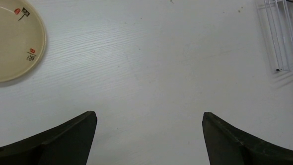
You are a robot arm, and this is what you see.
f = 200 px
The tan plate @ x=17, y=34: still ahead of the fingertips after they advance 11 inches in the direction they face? no
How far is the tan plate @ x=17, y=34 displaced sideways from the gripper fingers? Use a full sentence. The lateral move that lines the hand up with the tan plate @ x=17, y=34 is 9.0 inches to the left.
